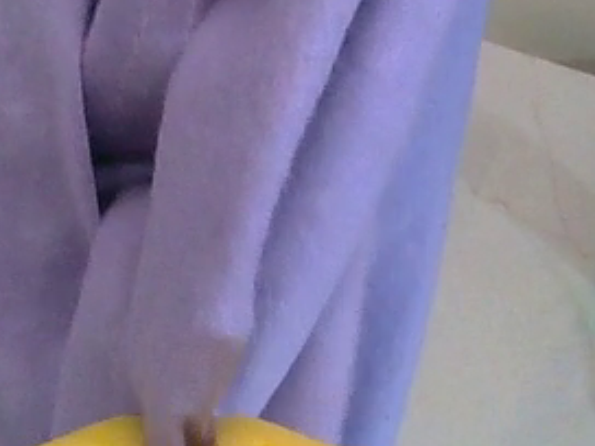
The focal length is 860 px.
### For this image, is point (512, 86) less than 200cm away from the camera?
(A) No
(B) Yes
(B) Yes

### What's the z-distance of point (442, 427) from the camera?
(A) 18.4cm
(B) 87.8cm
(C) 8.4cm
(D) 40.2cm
(D) 40.2cm

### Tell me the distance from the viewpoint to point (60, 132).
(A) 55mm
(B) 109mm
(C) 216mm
(B) 109mm

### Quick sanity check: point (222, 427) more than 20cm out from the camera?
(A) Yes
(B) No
(B) No

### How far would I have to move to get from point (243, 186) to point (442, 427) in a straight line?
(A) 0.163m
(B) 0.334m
(B) 0.334m

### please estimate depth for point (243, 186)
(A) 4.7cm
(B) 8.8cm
(B) 8.8cm

